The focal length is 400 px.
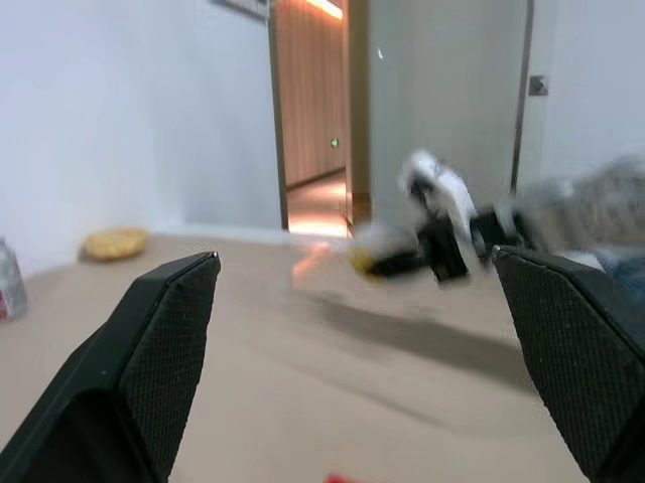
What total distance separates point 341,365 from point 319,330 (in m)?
0.066

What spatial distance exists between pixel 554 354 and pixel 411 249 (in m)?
0.290

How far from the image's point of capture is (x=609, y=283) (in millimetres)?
71

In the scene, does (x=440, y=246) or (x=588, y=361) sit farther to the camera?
(x=440, y=246)

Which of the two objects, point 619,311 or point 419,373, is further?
point 419,373

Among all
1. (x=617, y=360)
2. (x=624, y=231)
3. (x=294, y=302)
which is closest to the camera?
(x=617, y=360)

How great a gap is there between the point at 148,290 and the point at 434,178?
29.8 centimetres

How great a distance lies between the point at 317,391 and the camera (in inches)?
12.48

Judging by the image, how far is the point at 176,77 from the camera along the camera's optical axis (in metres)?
0.832

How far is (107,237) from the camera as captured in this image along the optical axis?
2.221 feet

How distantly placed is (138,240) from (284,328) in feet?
1.307

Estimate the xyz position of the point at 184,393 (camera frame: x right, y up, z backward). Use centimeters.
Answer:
(-2.7, -3.0, -7.6)

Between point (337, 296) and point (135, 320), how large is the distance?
0.426 metres

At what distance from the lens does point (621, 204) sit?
0.272 meters

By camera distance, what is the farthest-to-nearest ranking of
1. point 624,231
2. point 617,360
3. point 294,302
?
1. point 294,302
2. point 624,231
3. point 617,360

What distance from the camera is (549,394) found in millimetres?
78

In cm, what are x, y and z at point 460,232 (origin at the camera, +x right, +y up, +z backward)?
(11.4, 0.7, -33.1)

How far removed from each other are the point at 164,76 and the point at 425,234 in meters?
0.702

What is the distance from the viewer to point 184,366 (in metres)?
0.077

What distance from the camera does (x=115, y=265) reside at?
650 millimetres

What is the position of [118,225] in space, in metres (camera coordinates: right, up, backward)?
(-0.390, 0.029, -0.749)

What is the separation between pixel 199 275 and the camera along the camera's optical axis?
0.088m

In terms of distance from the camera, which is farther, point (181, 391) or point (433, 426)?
point (433, 426)
